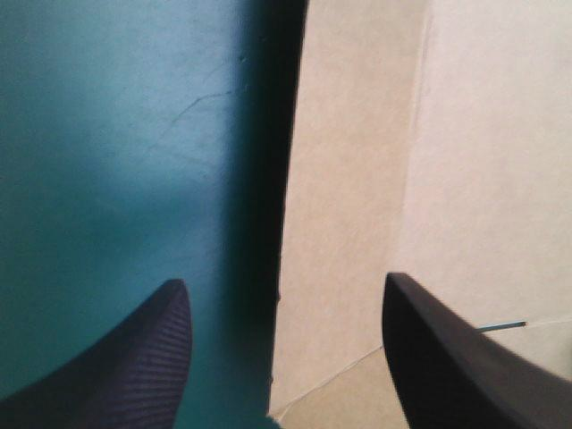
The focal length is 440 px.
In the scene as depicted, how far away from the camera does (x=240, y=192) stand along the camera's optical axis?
21.9cm

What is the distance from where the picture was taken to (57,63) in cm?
18.1

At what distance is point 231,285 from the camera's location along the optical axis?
0.22 meters

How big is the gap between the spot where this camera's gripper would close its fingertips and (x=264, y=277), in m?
0.11

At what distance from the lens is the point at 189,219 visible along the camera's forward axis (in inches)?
8.27

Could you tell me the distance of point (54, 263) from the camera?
18.8 centimetres

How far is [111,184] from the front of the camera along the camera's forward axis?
19.4 cm

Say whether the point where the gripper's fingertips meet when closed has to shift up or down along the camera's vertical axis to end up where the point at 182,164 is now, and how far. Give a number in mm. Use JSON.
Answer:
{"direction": "up", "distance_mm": 44}

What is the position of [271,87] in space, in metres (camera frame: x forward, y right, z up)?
(0.218, -0.006, 0.052)

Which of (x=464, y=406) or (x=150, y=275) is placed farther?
(x=150, y=275)

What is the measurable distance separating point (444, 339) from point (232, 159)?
5.87 inches

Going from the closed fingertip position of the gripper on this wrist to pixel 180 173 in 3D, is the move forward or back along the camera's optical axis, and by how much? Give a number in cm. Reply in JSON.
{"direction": "forward", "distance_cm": 8.5}

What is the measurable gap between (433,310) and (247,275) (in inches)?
5.57

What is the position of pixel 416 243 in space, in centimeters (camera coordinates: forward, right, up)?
(26.5, 8.0, -3.0)

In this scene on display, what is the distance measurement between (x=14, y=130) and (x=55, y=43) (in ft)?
0.13

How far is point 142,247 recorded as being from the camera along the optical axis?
7.97 inches

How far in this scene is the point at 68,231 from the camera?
0.19 meters

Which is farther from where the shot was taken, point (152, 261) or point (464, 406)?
point (152, 261)

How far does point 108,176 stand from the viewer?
19.3 centimetres

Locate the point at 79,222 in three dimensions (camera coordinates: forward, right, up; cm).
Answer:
(19.1, -8.7, -1.3)

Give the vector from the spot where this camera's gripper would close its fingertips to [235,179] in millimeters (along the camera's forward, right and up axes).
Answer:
(97, -25, 38)

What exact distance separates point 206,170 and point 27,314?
0.316ft

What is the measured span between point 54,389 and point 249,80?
0.550 ft

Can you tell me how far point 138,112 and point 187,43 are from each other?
1.50 inches

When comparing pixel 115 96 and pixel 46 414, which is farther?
pixel 115 96
